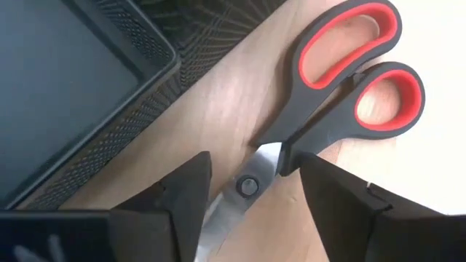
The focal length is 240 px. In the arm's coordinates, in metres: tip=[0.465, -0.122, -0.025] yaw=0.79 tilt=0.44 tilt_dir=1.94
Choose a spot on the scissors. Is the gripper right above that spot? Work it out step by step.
Scissors: pixel (275, 156)
Going straight down, the gripper lands at: (255, 170)
Offset right in the picture ≈ 0.006 m
Offset up in the picture ≈ 0.007 m
Picture right, in the arm's axes = (cos(yaw), sin(yaw)) = (cos(0.79), sin(0.79)) = (0.704, 0.710)
Picture up, in the arm's axes = (-sin(yaw), cos(yaw)) = (-0.710, 0.704)
Move = offset right × picture right + offset up × picture up = 0.006 × (0.704, 0.710) + 0.007 × (-0.710, 0.704) = (-0.001, 0.009) m
Goal = tip + move = (0.465, -0.122) + (-0.001, 0.009) = (0.464, -0.113) m
Distance to move = √((-0.001)² + 0.009²) = 0.009 m
Lined up (within 0.02 m)? 0.009 < 0.02, so yes
